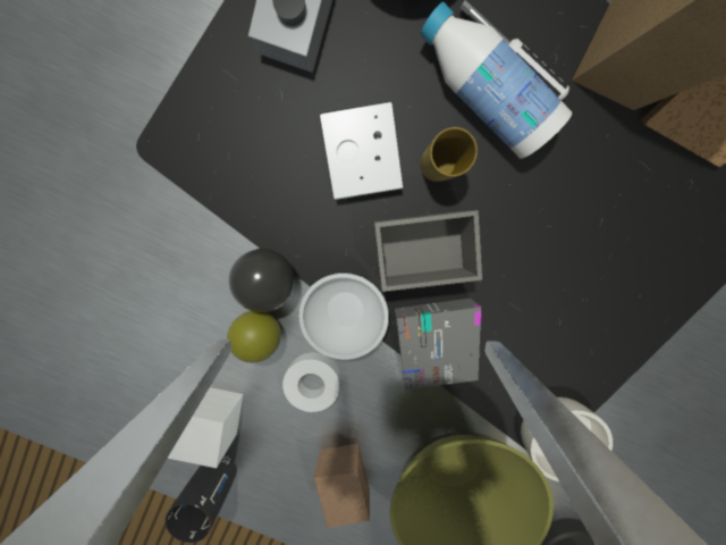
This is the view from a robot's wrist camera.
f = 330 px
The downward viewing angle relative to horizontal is 80°.
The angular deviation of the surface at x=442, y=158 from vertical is 90°.
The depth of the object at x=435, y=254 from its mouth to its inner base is 0.051m.
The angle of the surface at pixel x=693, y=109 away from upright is 51°.
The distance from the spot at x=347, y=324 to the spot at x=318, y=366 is 0.058m.
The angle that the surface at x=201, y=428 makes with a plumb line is 90°.
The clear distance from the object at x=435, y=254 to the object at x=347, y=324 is 0.005m.
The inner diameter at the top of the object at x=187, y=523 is 0.047m.
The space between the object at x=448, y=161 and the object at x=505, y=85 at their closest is 0.034m.
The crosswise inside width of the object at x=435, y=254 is 0.058m.
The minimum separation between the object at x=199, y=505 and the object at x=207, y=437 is 0.030m.
